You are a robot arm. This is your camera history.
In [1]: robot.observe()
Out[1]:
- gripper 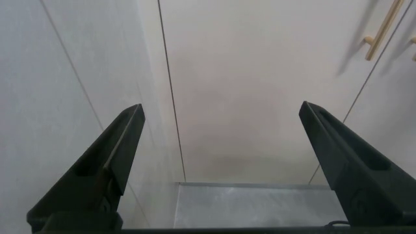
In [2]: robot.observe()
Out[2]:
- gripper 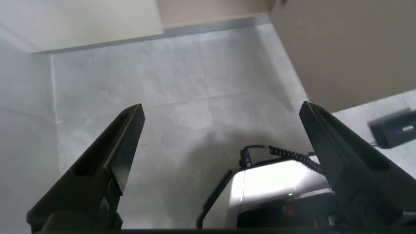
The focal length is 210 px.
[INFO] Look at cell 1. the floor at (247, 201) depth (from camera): 29.6 inches
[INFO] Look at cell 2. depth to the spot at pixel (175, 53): 30.3 inches
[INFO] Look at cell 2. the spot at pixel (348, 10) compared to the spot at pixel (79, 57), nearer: the spot at pixel (348, 10)
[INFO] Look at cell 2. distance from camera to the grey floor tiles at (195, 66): 30.6 inches
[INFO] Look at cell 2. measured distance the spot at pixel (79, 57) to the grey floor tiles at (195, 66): 15.8 inches
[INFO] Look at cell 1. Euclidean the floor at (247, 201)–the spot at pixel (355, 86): 19.7 inches
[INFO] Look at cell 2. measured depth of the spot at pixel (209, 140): 30.0 inches
